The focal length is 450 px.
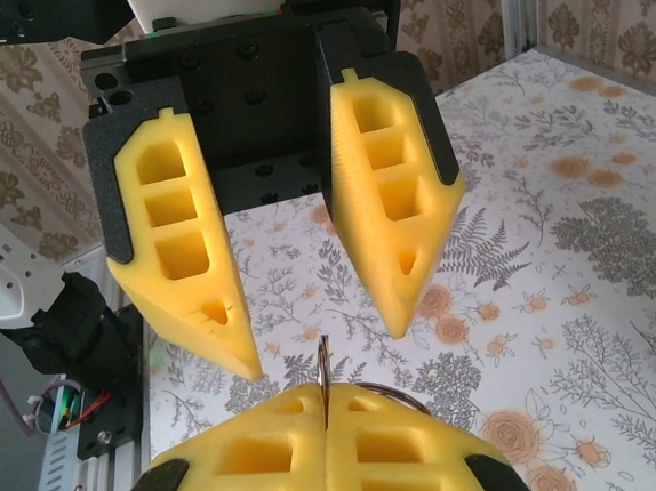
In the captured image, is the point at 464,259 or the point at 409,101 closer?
the point at 409,101

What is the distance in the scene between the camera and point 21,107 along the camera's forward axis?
2.007 feet

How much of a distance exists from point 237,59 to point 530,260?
1.328 feet

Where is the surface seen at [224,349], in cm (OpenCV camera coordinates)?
(-2.2, 2.2, 9.5)

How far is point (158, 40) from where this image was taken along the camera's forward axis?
0.121m

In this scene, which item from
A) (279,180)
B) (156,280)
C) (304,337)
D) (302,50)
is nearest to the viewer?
(156,280)

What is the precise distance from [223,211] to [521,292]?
1.159 ft

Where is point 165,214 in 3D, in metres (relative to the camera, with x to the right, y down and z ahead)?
(-0.039, -0.008, 0.107)

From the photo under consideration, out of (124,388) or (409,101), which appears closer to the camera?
(409,101)

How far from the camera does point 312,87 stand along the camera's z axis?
0.139 meters

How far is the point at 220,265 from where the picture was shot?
0.328 ft

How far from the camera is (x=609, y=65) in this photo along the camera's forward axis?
0.659 metres

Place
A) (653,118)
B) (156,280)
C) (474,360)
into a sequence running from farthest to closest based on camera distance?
(653,118) → (474,360) → (156,280)

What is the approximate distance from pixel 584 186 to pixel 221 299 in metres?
0.508

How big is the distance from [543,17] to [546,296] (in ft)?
1.821

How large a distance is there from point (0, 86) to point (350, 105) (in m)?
0.679

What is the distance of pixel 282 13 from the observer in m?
0.133

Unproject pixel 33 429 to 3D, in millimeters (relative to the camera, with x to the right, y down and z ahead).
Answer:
(-338, 212, 505)

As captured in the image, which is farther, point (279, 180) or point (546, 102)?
point (546, 102)

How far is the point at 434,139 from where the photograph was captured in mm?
114

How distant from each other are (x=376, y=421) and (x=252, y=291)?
49.2 cm

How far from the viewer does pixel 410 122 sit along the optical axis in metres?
0.115

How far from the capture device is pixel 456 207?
0.365 ft
